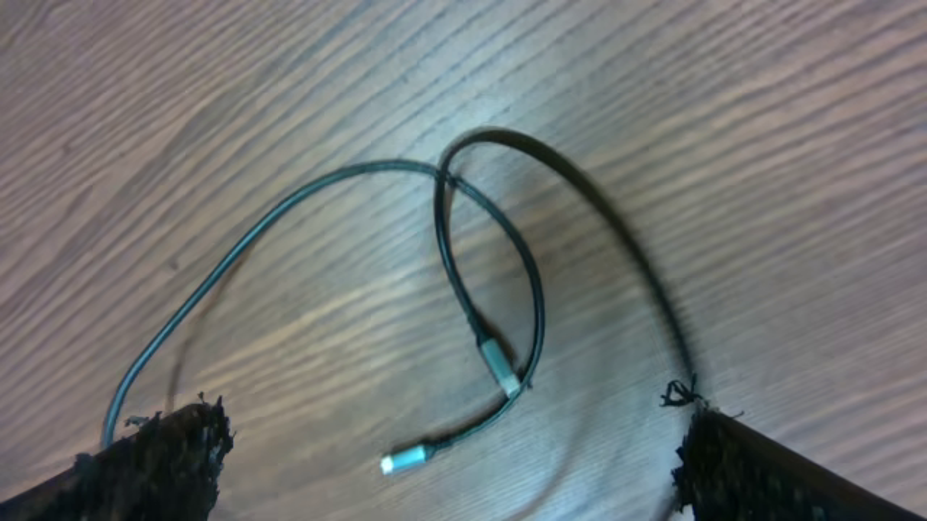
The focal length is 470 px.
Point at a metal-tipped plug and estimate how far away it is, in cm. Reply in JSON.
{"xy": [407, 458], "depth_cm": 25.7}
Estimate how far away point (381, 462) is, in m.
0.264
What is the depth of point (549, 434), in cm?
24.9
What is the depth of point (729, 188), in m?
0.218
